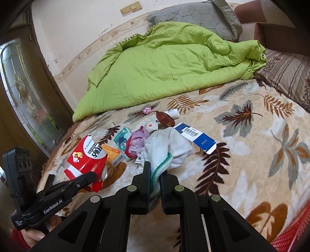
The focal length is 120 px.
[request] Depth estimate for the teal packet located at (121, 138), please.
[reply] Roughly 11.9 in from the viewpoint.
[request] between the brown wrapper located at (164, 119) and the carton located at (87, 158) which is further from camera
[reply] That would be the brown wrapper.
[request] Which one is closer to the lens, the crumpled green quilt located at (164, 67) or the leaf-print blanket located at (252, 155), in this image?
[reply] The nearer one is the leaf-print blanket.
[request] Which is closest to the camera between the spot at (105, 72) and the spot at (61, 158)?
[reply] The nearer one is the spot at (61, 158).
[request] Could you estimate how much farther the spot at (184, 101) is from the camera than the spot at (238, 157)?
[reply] by 10.0 in
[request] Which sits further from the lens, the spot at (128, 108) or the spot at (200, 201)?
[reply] The spot at (128, 108) sits farther back.
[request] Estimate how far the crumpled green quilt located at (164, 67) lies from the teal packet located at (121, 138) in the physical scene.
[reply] Around 17.8 in.
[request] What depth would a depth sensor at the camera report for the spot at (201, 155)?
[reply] The spot at (201, 155) sits about 9.2 in away.
